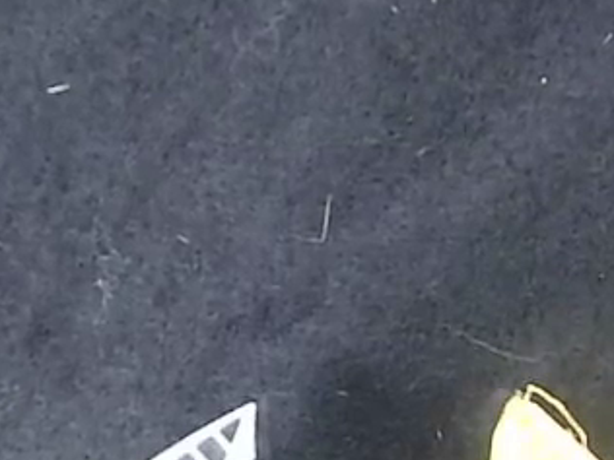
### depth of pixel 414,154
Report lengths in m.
About 0.139 m.

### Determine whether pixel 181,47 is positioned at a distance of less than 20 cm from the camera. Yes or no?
Yes

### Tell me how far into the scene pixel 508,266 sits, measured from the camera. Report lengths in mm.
Roughly 137 mm.

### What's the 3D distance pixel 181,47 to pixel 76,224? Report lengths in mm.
That's roughly 32 mm.

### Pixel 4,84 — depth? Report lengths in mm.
Somewhere near 144 mm.

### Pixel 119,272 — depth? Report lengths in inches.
It's 5.6 in away.

